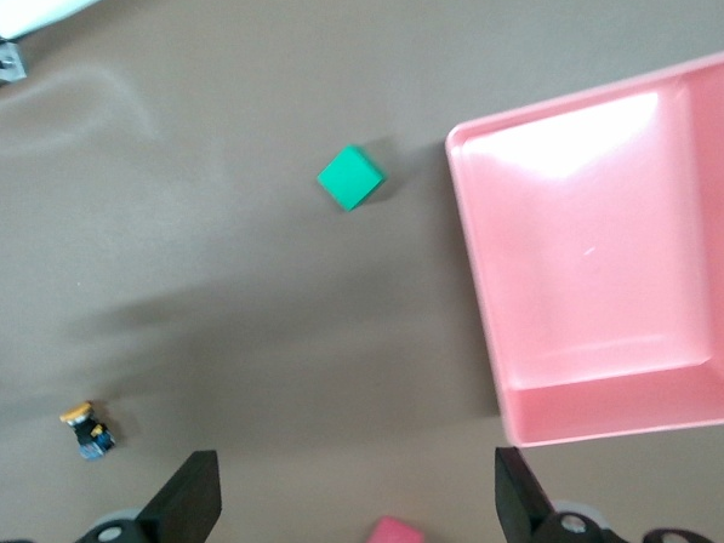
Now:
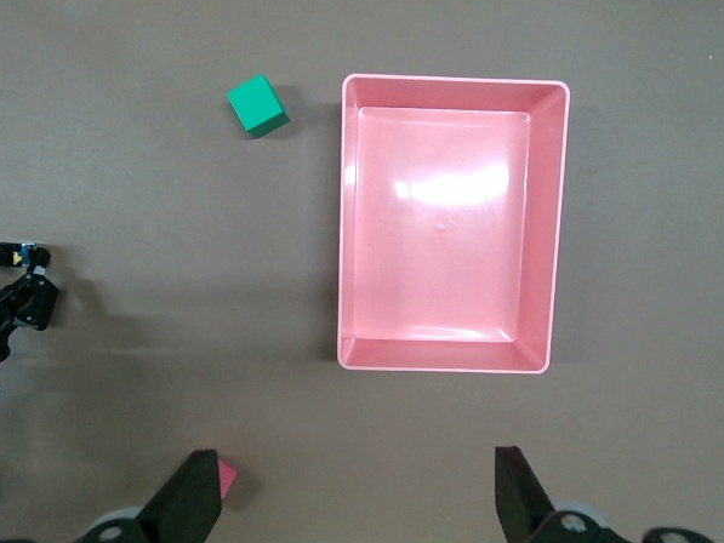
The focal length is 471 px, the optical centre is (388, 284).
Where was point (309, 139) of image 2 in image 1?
[415, 193]
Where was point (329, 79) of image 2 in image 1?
[421, 119]
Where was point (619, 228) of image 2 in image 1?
out of view
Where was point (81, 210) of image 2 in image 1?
[211, 320]
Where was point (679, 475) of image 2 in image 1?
out of view
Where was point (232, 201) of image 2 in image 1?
[350, 279]
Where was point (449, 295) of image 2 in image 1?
[616, 325]
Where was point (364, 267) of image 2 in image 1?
[508, 315]
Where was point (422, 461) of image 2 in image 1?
[617, 502]
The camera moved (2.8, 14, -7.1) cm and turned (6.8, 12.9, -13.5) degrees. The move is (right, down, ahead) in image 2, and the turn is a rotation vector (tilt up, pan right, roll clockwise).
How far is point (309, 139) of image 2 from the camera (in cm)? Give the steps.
Same point in image 1: (415, 193)
Lens distortion: small
Corrected for the turn = (415, 193) rotated by (-6.8, -12.9, 13.5) degrees = (323, 245)
Parallax in y = 245 - 139 = 106 px
Pixels from centre = 245 - 284 = -39 px
Depth = (focal length * move down - pixels from centre * move ahead) / parallax = (471 * 14 - (-39) * (-7.1)) / 106 = (6594 - 276.9) / 106 = 6317.1 / 106 = 59.6 cm
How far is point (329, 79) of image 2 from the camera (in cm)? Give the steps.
Same point in image 1: (421, 119)
Lens distortion: small
Corrected for the turn = (421, 119) rotated by (-6.8, -12.9, 13.5) degrees = (346, 179)
Parallax in y = 179 - 79 = 100 px
Pixels from centre = 179 - 284 = -105 px
Depth = (focal length * move down - pixels from centre * move ahead) / parallax = (471 * 14 - (-105) * (-7.1)) / 100 = (6594 - 745.5) / 100 = 5848.5 / 100 = 58.5 cm
